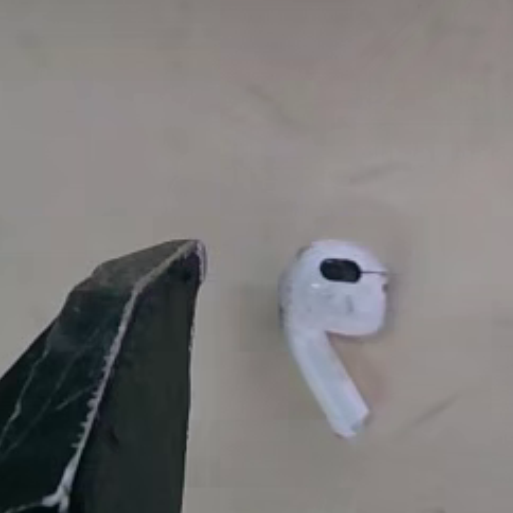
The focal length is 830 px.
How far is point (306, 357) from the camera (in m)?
0.132
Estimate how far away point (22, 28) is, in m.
0.133
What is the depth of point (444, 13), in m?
0.140
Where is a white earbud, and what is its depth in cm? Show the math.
Location: (325, 308)
Opposite edges: (333, 240), (333, 429)
Apparent size = 429 - 240 = 189 px
True size ≈ 3.0 cm
Depth = focal length * true size / apparent size = 830 * 3.0 / 189 = 13.2 cm
